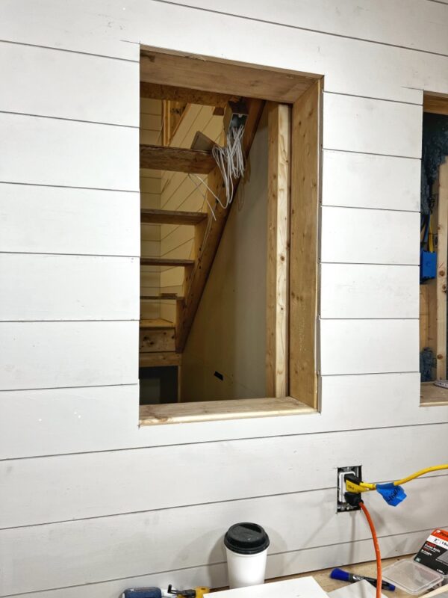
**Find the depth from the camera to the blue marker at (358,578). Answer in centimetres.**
134.5 cm

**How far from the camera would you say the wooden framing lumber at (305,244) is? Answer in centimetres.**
145.1 cm

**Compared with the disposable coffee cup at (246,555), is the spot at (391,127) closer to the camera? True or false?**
false

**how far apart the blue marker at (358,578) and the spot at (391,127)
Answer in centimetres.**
97.2 cm

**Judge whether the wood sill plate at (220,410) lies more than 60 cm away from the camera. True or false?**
true

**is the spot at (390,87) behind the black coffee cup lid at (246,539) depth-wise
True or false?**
true

